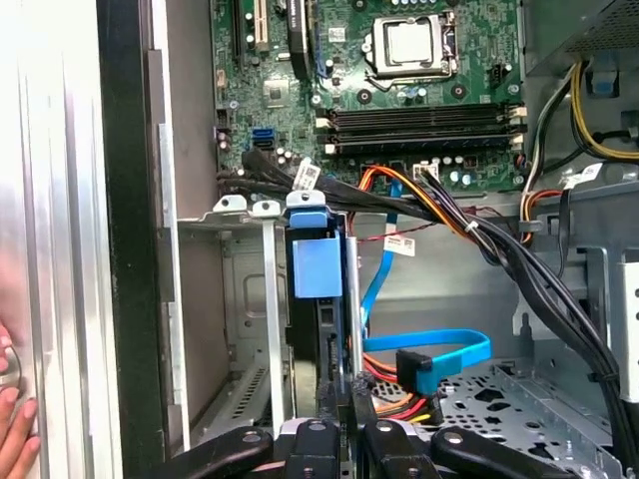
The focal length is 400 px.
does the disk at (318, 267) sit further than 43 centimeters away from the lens nope
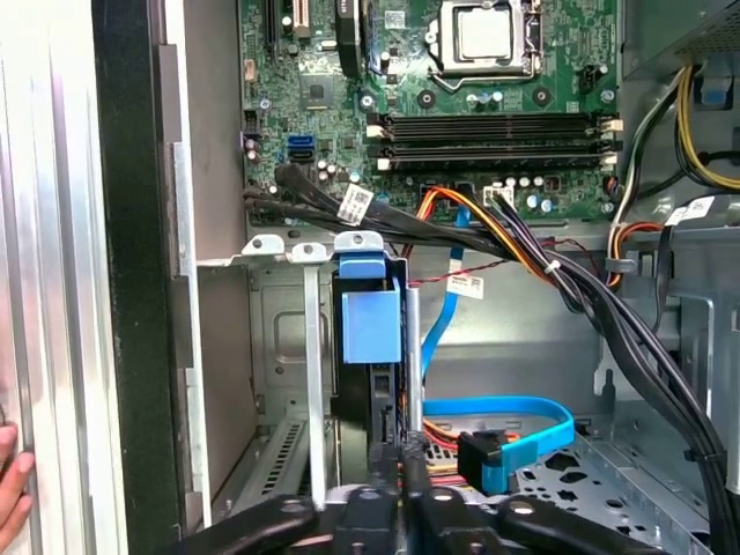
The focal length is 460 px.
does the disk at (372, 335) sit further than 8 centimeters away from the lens yep
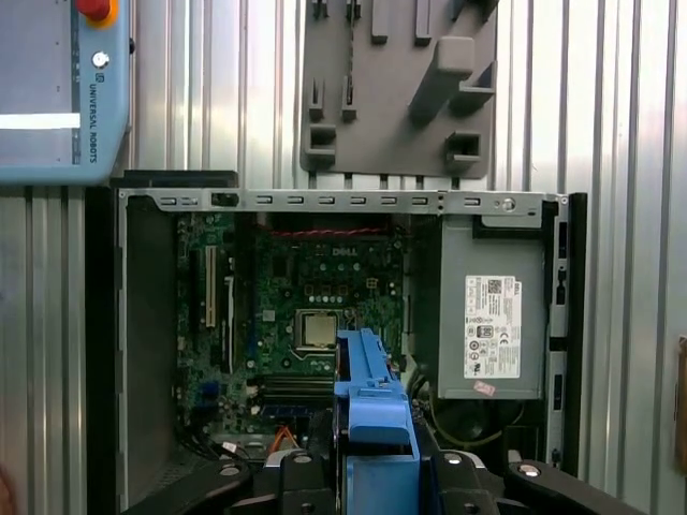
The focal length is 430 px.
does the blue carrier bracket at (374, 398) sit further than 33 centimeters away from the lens nope
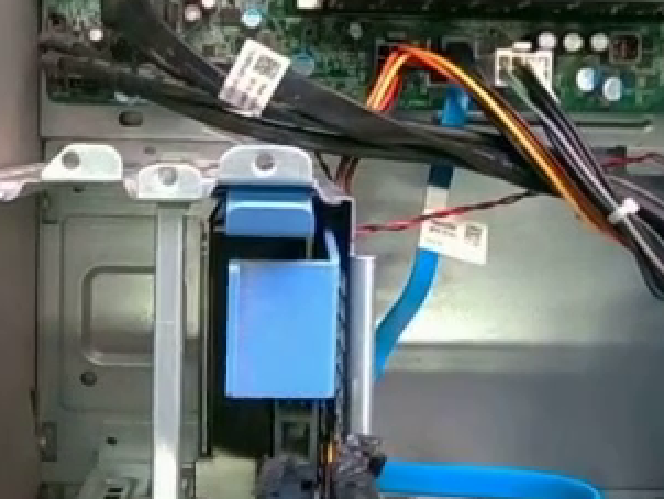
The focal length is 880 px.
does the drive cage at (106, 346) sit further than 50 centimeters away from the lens nope
